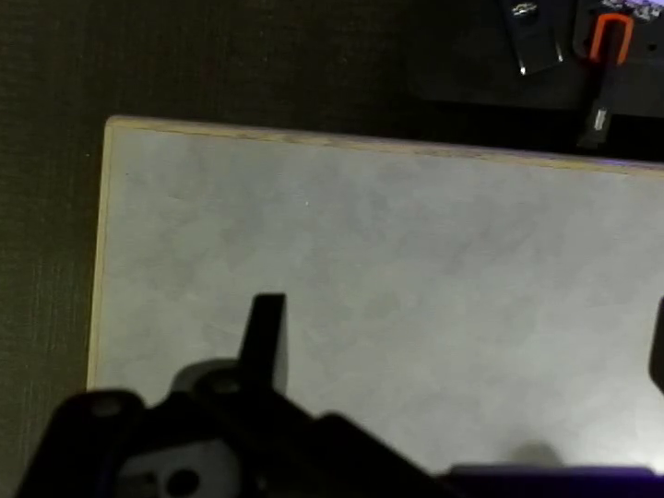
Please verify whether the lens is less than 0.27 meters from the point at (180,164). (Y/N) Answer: N.
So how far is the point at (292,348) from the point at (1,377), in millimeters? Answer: 1286 millimeters.
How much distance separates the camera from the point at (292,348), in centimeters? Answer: 63.8 centimeters.
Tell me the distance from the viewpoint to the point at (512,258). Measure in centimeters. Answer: 58.8 centimeters.
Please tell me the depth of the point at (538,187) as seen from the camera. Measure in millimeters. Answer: 578 millimeters.
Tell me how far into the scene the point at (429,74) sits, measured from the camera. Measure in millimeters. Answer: 600 millimeters.
